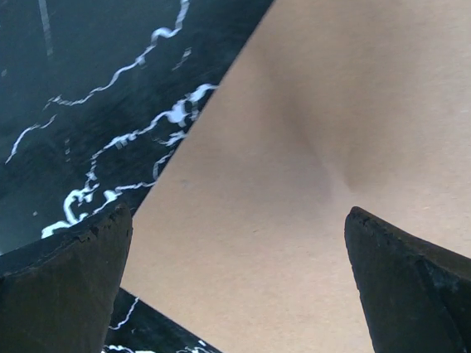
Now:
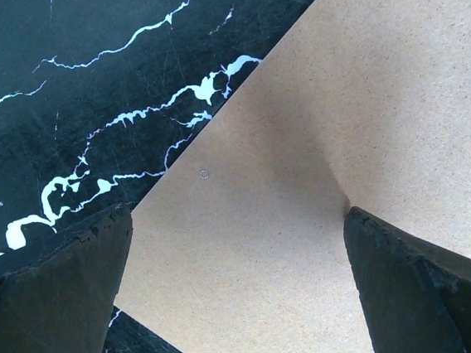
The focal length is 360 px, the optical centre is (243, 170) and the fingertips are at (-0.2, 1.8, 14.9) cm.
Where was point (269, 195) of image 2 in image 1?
[240, 200]
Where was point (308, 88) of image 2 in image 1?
[257, 109]
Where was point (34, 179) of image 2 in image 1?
[57, 193]
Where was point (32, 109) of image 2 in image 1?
[48, 138]
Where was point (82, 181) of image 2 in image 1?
[93, 192]
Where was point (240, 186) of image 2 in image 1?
[216, 193]
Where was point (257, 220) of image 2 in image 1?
[234, 221]
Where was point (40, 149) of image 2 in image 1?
[58, 169]
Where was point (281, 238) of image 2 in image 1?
[257, 235]
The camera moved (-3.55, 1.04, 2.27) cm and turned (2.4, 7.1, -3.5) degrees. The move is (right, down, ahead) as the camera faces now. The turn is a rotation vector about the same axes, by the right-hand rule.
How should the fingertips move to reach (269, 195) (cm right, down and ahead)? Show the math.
Match in image 1: (240, 200)
Lens distortion: small
Without the rotation = (240, 200) rotated by (-2.4, -7.1, 3.5) degrees = (193, 214)
Disparity in x = 193 − 269 = -76 px
Pixels from centre = 193 − 243 = -50 px
Depth = (focal length × move right − pixels from centre × move ahead) / disparity = (360 × (-3.55) − (-50) × 2.27) / (-76) = (-1278 − (-113.5)) / (-76) = -1164.5 / (-76) = 15.3 cm
Right of the camera = (x − centre x) × depth / focal length = (269 − 243) × 15.3 / 360 = 1.1 cm
Down from the camera = (y − centre y) × depth / focal length = (195 − 170) × 15.3 / 360 = 1.1 cm
Offset = (right, down, depth) − fingertips = (1.1, 1.1, 15.3) − (-0.2, 1.8, 14.9) = (1.3, -0.7, 0.4) cm
If I closed now, would that point be between the fingertips? maybe
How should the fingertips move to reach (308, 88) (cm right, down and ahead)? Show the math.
Match in image 1: (257, 109)
Lens distortion: small
Without the rotation = (257, 109) rotated by (-2.4, -7.1, 3.5) degrees = (216, 124)
Disparity in x = 216 − 308 = -92 px
Pixels from centre = 216 − 243 = -27 px
Depth = (focal length × move right − pixels from centre × move ahead) / disparity = (360 × (-3.55) − (-27) × 2.27) / (-92) = (-1278 − (-61.29)) / (-92) = -1216.71 / (-92) = 13.2 cm
Right of the camera = (x − centre x) × depth / focal length = (308 − 243) × 13.2 / 360 = 2.4 cm
Down from the camera = (y − centre y) × depth / focal length = (88 − 170) × 13.2 / 360 = -3.0 cm
Offset = (right, down, depth) − fingertips = (2.4, -3.0, 13.2) − (-0.2, 1.8, 14.9) = (2.6, -4.8, -1.7) cm
If I closed now, would that point be between the fingertips? no
